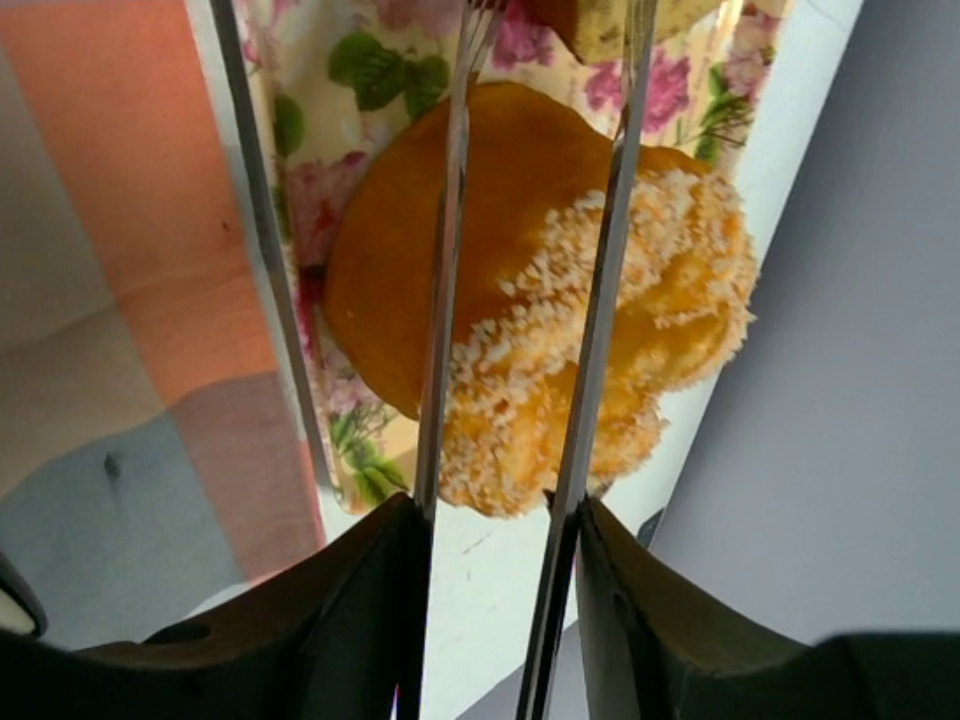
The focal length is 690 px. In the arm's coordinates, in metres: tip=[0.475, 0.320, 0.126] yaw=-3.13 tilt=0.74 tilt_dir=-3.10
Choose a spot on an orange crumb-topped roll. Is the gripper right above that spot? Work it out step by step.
Orange crumb-topped roll: pixel (541, 294)
Going straight down, the gripper lands at: (282, 299)
Gap right in the picture ~ 0.040 m
Gap up in the picture ~ 0.019 m
Picture right, in the arm's axes = (cos(yaw), sin(yaw)) = (cos(-3.13), sin(-3.13)) = (-1.000, -0.012)
Picture up, in the arm's axes = (-sin(yaw), cos(yaw)) = (0.012, -1.000)
Move = gap right * picture right + gap up * picture up = 0.040 * (-1.000, -0.012) + 0.019 * (0.012, -1.000) = (-0.040, -0.019) m
Goal = tip + move = (0.475, 0.320) + (-0.040, -0.019) = (0.435, 0.301) m
Length of the move = sqrt((-0.040)**2 + (-0.019)**2) = 0.044 m
Lined up (within 0.02 m)? 0.044 >= 0.02, so no
